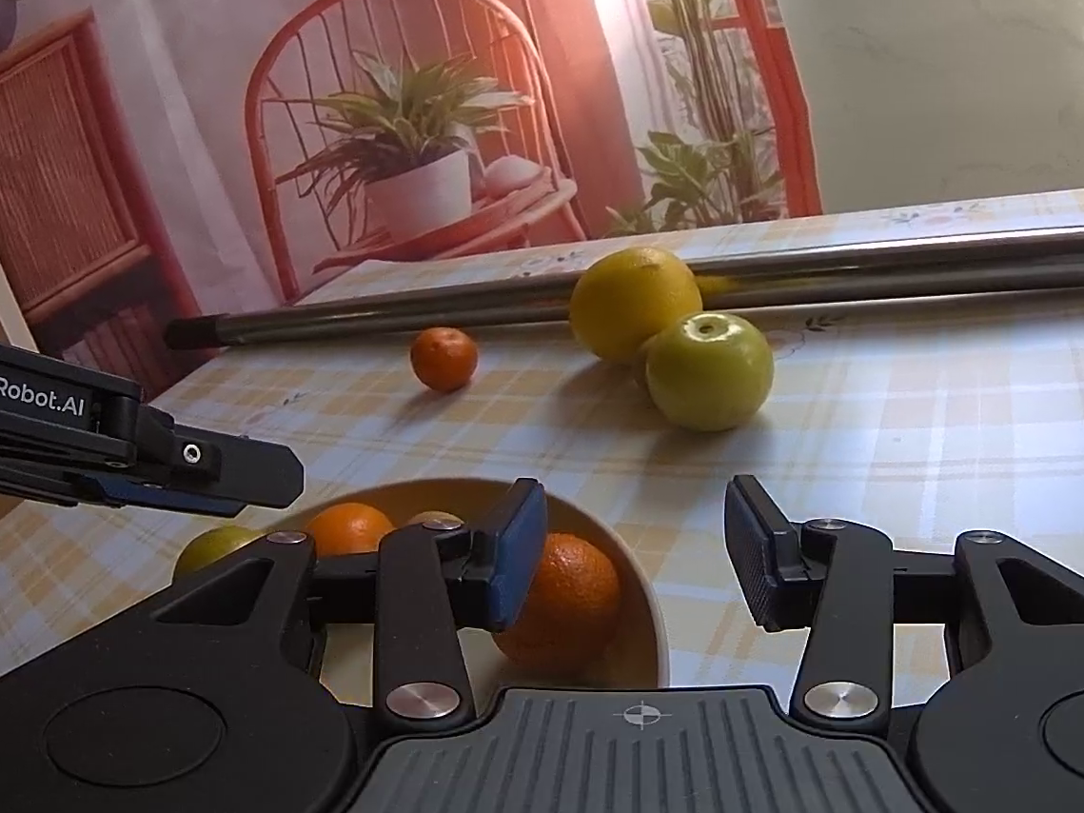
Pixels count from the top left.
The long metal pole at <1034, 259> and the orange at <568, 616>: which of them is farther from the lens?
It's the long metal pole.
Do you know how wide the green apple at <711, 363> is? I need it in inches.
Close to 1.9 in.
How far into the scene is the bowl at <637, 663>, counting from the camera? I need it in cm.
Close to 15.3 cm.
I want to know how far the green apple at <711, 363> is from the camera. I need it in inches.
About 10.0 in.
